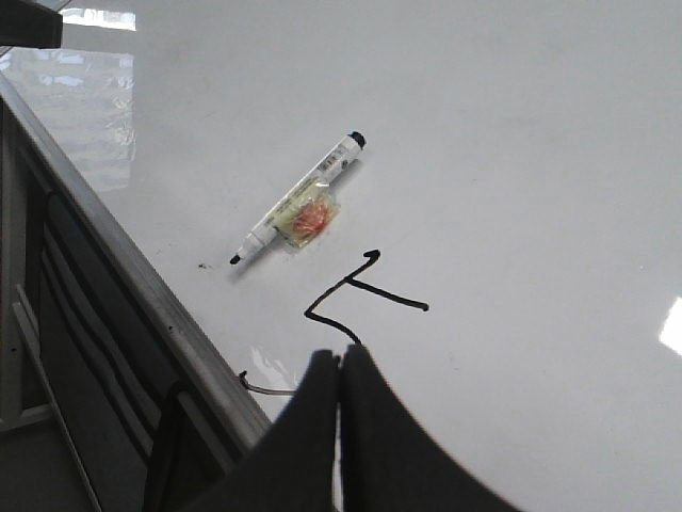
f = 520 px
- Say the depth of the point at (457, 77).
(A) 40.8 cm
(B) 4.1 cm
(C) 8.9 cm
(D) 19.0 cm
- A
- Relative to the camera, is the point at (666, 466) farther off than the point at (432, 185)?
(A) No
(B) Yes
- A
- Find the distance between the point at (423, 202) and the camera.
(A) 19.6 cm
(B) 35.8 cm
(C) 65.3 cm
- B
- Of the point at (74, 116) and the point at (21, 441), which is a longer way from the camera?
(A) the point at (21, 441)
(B) the point at (74, 116)
- A
- how far away is the point at (21, 441) from the point at (74, 116)
(A) 97.8 cm
(B) 54.6 cm
- A
- What's the distance to the point at (260, 169) from the camera position?
(A) 21.4 cm
(B) 10.5 cm
(C) 43.6 cm
- C
